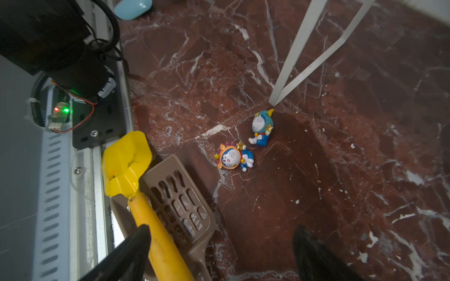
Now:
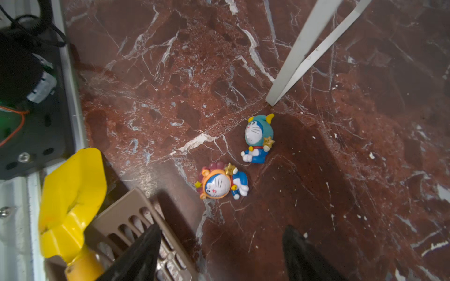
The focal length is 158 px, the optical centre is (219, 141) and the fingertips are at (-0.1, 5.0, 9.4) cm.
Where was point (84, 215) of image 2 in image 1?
[138, 170]
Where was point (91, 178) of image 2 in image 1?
[142, 147]
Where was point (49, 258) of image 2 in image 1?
[113, 197]
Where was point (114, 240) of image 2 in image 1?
[154, 193]
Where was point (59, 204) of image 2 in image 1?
[120, 163]
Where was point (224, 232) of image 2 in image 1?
[234, 195]
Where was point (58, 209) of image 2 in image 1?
[120, 166]
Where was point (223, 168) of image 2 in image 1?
[235, 145]
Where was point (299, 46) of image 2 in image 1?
[289, 61]
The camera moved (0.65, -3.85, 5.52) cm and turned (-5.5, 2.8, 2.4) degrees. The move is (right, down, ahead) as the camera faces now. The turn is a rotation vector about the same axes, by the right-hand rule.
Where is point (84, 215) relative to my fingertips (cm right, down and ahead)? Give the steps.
In image 1: (138, 170)
Lens distortion: small
Without the rotation = (138, 170) rotated by (5.5, -2.8, -2.4) degrees = (130, 159)
Shift in y = 159 - 215 = -56 px
Pixels from centre = 159 - 141 = 18 px
Depth = (focal length * move down - pixels from centre * move ahead) / shift = (158 * (-3.85) - 18 * 5.52) / (-56) = (-608.3 - 99.36) / (-56) = -707.66 / (-56) = 12.6 cm
Right of the camera ~ -10.8 cm
Down from the camera ~ 5.5 cm
Offset = (right, down, depth) - fingertips = (-10.8, 5.5, 12.6) - (-0.1, 5.0, 9.4) = (-10.7, 0.5, 3.2) cm
Would closing now pinch that exact spot? no
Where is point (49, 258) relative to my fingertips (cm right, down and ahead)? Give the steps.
In image 1: (113, 197)
Lens distortion: small
Without the rotation = (113, 197) rotated by (5.5, -2.8, -2.4) degrees = (107, 187)
Shift in y = 187 - 258 = -71 px
Pixels from centre = 187 - 141 = 46 px
Depth = (focal length * move down - pixels from centre * move ahead) / shift = (158 * (-3.85) - 46 * 5.52) / (-71) = (-608.3 - 253.92) / (-71) = -862.22 / (-71) = 12.1 cm
Right of the camera ~ -13.1 cm
Down from the camera ~ 8.4 cm
Offset = (right, down, depth) - fingertips = (-13.1, 8.4, 12.1) - (-0.1, 5.0, 9.4) = (-13.0, 3.4, 2.7) cm
Would closing now pinch that exact spot? no
